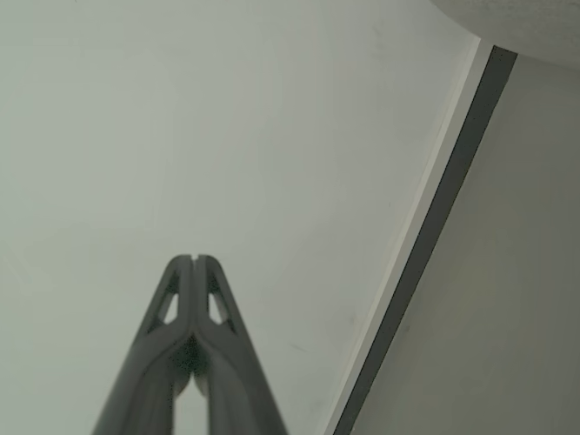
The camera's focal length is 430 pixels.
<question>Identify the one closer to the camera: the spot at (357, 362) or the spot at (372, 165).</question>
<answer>It looks like the spot at (372, 165) is nearer.</answer>
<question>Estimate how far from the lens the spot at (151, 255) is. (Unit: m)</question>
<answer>I'd estimate 0.686 metres.</answer>
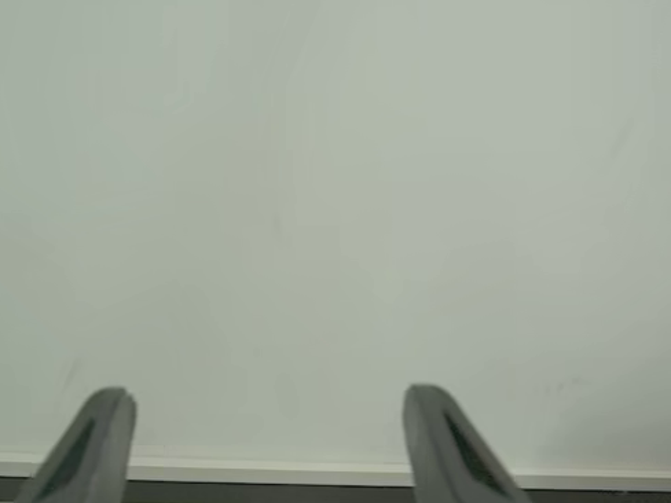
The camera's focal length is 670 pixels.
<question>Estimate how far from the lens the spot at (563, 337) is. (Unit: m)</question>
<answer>I'd estimate 0.782 metres.</answer>
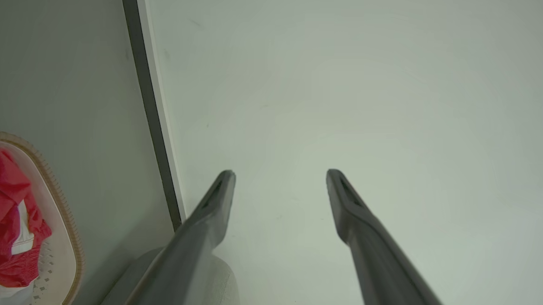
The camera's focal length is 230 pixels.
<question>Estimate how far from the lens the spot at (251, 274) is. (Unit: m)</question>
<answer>I'd estimate 1.003 metres.</answer>
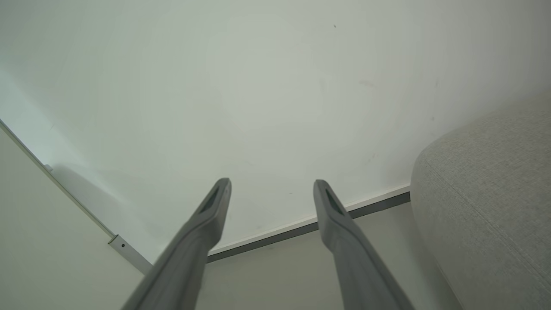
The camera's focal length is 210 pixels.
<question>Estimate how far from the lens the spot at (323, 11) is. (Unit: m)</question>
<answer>I'd estimate 0.489 metres.</answer>
